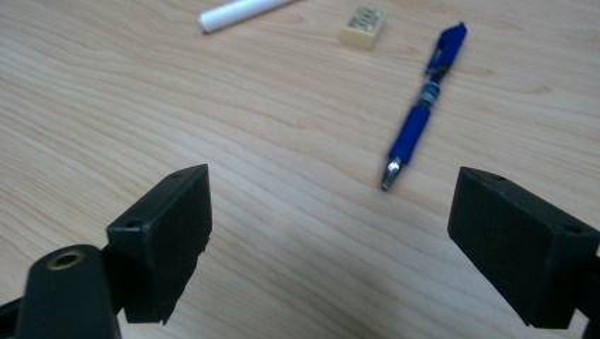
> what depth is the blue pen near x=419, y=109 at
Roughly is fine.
Estimated at 6 inches.
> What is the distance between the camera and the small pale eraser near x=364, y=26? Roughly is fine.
Approximately 8 inches.
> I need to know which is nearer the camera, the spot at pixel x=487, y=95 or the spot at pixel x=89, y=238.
The spot at pixel x=89, y=238, by the look of it.
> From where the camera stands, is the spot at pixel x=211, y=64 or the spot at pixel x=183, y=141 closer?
Going with the spot at pixel x=183, y=141.
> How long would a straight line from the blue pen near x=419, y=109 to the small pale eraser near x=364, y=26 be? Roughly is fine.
Somewhere around 3 inches.
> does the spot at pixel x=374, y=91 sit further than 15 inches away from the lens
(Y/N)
N
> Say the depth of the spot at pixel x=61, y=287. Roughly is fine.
Roughly 2 inches from the viewpoint.
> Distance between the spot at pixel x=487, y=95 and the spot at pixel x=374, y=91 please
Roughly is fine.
I get 3 inches.
